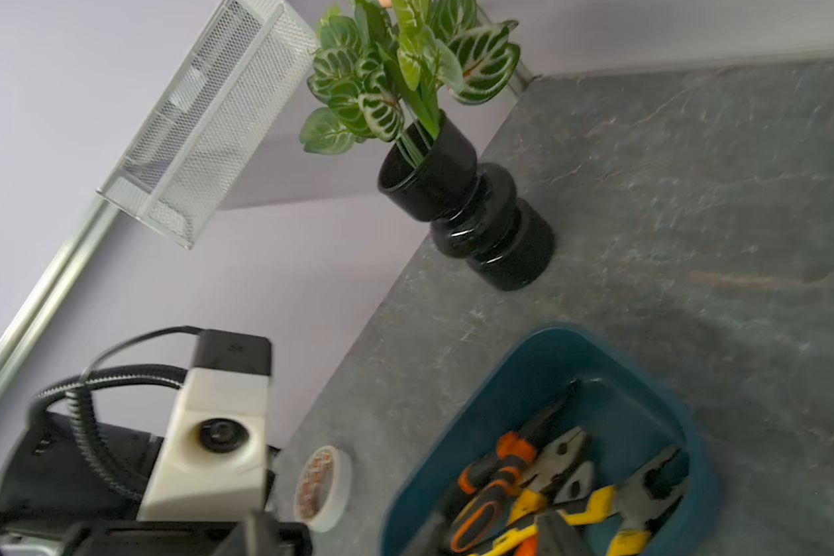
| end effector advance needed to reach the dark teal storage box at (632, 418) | 190 millimetres. |
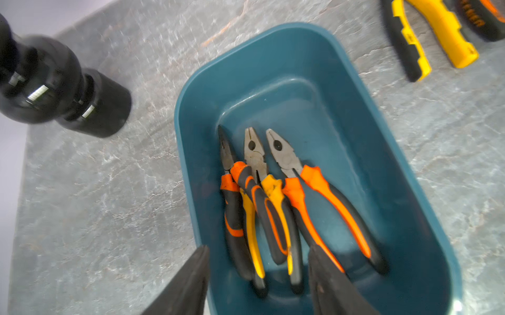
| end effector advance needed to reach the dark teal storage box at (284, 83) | 173 millimetres. |
